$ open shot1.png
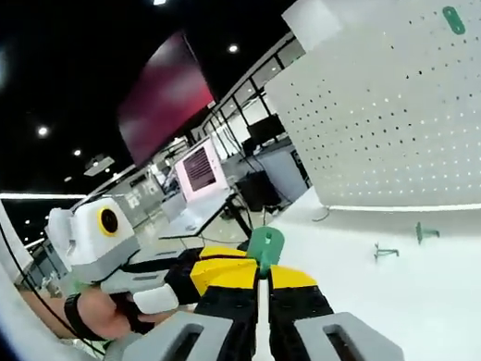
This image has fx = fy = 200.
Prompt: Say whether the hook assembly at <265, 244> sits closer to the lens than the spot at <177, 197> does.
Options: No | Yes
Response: Yes

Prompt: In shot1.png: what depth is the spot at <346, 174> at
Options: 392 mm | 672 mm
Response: 392 mm

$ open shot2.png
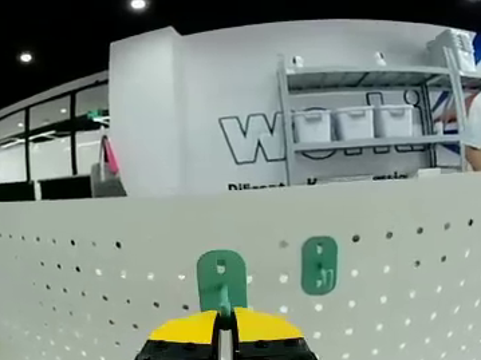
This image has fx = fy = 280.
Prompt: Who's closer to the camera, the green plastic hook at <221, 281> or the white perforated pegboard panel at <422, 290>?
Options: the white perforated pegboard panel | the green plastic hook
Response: the green plastic hook

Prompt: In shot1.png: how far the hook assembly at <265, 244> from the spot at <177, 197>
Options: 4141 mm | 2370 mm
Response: 4141 mm

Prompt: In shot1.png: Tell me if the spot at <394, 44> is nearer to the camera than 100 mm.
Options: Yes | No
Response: No

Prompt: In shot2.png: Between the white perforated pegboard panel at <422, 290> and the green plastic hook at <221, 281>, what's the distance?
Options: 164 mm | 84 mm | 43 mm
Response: 164 mm

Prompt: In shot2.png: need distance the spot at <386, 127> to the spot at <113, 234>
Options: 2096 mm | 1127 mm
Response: 2096 mm

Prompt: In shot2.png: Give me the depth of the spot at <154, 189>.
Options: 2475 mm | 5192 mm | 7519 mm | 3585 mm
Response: 2475 mm

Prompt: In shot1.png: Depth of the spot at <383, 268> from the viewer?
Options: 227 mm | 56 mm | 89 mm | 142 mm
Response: 227 mm

